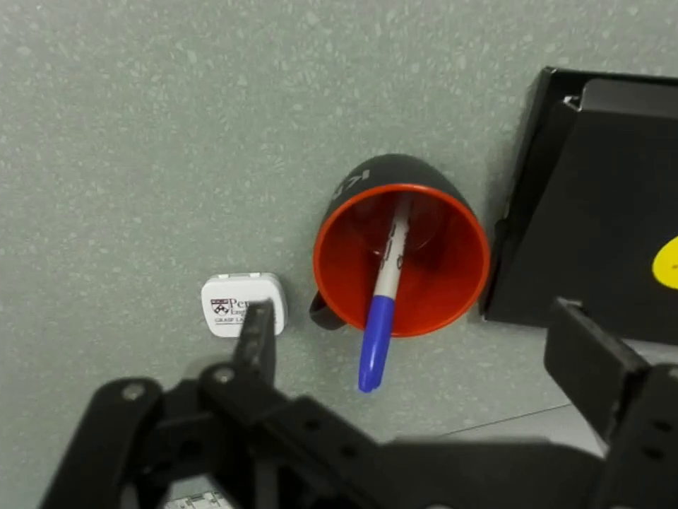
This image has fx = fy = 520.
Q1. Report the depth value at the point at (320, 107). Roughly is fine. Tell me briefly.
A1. 13 in or so.

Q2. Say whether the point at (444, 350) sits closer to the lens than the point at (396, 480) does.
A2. No

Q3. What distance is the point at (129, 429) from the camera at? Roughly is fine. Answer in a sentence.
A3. That's 4 in.

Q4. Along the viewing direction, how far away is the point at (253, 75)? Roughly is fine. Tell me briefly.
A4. Somewhere near 12 in.

